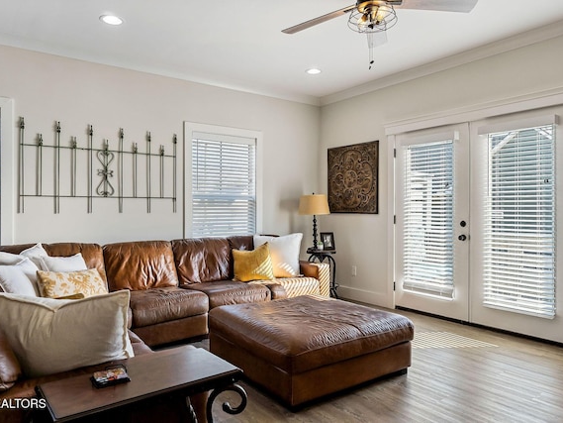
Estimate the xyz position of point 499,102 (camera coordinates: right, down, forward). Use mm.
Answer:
(2041, -1021, 3960)

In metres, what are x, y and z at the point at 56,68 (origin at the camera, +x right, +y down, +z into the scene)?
(-2.12, -1.34, 3.90)

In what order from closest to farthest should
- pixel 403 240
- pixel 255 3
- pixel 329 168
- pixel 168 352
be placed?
pixel 168 352 → pixel 255 3 → pixel 403 240 → pixel 329 168

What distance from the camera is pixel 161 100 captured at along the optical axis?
14.9ft

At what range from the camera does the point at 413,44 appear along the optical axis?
393 cm

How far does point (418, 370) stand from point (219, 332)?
4.90 feet

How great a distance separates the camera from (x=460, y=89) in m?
4.29

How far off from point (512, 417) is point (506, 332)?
69.2 inches

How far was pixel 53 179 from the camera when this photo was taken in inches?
154

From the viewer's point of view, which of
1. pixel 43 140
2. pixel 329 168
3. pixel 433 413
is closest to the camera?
pixel 433 413

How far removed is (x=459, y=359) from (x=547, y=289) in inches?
42.2

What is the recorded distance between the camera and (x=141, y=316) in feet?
11.0

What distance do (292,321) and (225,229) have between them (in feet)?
7.95

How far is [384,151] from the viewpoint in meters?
5.05

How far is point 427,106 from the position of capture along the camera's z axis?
4584 millimetres

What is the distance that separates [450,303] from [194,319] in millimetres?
2634

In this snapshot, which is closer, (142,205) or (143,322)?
(143,322)

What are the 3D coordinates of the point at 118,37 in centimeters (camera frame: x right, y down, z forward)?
(-145, -155, 369)

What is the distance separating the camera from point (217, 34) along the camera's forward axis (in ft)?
12.0

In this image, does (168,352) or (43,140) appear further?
(43,140)

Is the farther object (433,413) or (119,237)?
(119,237)

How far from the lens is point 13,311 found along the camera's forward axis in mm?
1499

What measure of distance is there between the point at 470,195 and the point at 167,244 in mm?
3101
